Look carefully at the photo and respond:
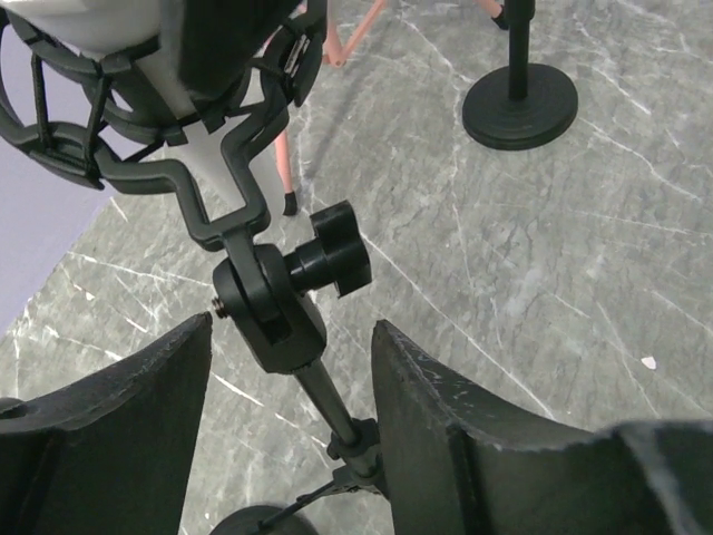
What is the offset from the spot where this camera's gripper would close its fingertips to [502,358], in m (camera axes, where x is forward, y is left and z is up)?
(0.252, -0.138, -0.055)

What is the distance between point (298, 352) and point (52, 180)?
0.592 metres

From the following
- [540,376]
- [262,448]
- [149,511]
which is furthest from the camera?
[262,448]

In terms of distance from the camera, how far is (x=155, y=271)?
1.785 feet

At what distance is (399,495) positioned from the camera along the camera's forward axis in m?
0.099

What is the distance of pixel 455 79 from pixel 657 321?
0.334 metres

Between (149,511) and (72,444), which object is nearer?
(72,444)

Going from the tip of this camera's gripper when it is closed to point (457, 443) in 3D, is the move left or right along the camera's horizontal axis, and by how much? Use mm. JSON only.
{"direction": "right", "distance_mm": 33}

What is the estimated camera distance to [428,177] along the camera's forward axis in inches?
19.96

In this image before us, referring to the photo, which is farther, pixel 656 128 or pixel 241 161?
pixel 656 128

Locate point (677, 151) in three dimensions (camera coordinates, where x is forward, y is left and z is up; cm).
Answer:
(44.9, -28.2, 10.2)

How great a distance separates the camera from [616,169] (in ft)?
1.496

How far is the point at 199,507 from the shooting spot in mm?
400

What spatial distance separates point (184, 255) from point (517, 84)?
39.7 centimetres

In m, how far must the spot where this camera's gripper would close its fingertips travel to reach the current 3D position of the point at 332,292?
0.322

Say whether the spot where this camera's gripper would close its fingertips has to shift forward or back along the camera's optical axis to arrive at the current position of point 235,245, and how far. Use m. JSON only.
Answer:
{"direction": "back", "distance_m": 0.042}

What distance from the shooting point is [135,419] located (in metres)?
0.079

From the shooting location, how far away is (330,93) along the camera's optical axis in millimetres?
610

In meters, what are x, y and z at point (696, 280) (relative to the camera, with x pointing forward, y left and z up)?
(0.393, -0.260, -0.010)

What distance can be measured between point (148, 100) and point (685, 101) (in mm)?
510

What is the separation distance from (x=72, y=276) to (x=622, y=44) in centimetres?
68.1

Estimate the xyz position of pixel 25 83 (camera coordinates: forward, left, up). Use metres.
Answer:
(0.508, 0.375, 0.209)

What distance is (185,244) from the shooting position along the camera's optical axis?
55.3cm

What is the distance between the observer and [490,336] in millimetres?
411

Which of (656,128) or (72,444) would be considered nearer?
(72,444)

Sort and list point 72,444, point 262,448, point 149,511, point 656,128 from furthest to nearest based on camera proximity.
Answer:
point 656,128 → point 262,448 → point 149,511 → point 72,444

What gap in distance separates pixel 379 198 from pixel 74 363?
385mm
